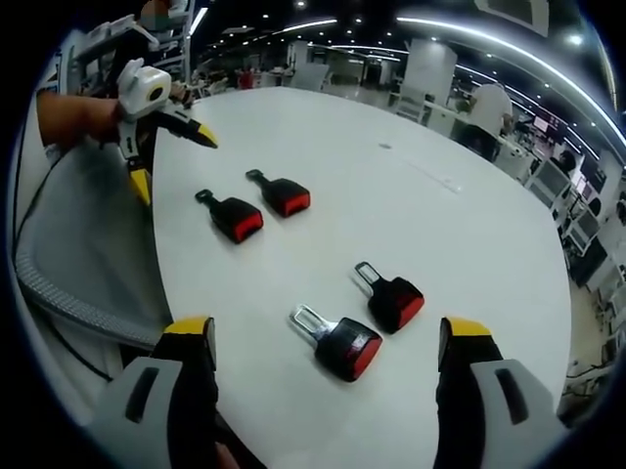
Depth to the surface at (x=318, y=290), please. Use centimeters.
23.7 cm
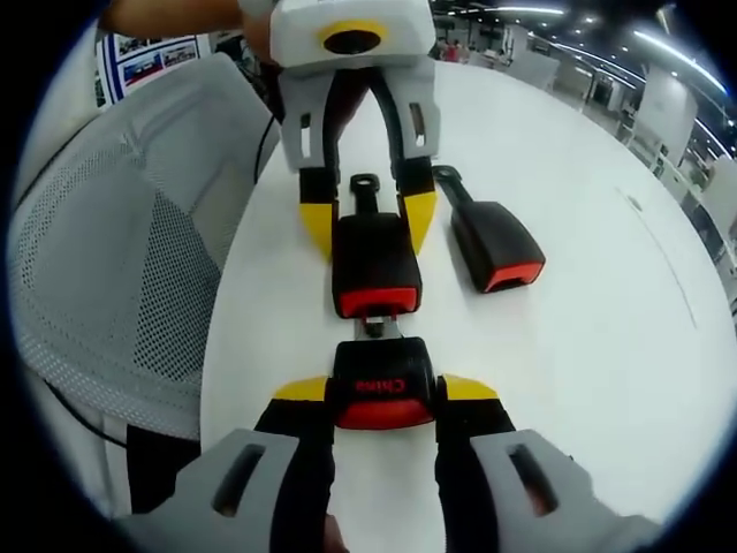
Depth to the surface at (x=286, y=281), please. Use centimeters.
17.5 cm
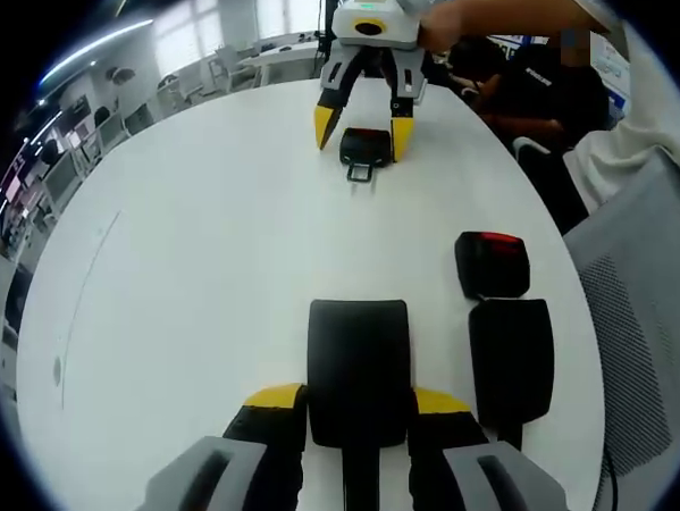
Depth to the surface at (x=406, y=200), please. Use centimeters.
20.3 cm
